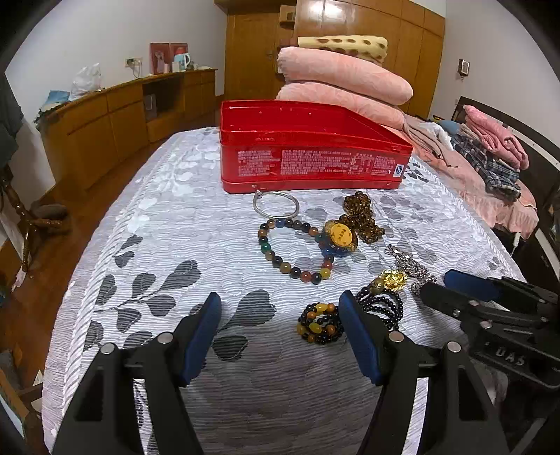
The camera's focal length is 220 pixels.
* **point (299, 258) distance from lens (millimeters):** 166
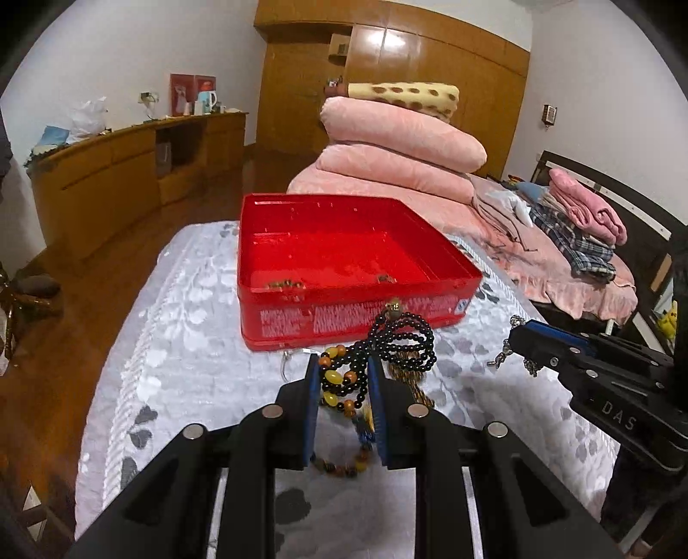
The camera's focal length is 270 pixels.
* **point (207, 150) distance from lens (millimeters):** 1753
